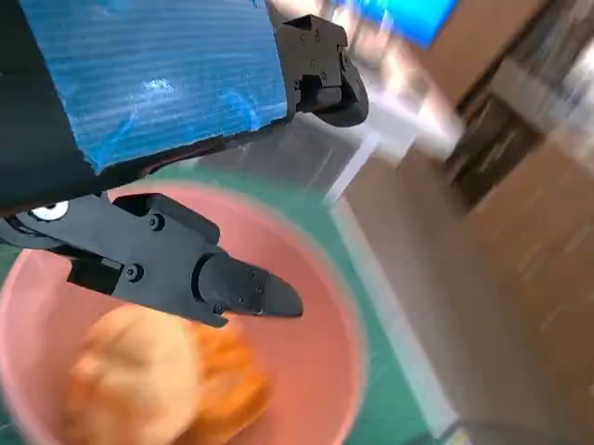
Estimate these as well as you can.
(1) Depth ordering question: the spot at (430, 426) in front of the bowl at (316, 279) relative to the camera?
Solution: no
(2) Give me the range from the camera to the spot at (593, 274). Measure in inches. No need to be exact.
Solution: 72 in
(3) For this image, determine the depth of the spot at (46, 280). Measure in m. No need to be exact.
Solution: 0.18 m
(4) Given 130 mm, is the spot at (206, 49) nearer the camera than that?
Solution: yes
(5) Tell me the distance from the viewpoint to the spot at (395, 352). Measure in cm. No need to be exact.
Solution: 44 cm
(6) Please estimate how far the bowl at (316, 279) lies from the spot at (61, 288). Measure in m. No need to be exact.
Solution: 0.16 m
